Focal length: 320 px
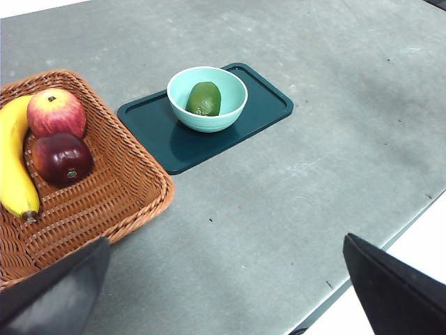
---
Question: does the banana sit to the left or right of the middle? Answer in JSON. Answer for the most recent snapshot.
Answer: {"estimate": "left"}

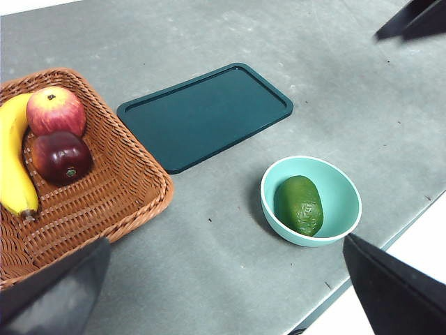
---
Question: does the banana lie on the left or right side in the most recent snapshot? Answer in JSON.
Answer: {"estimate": "left"}

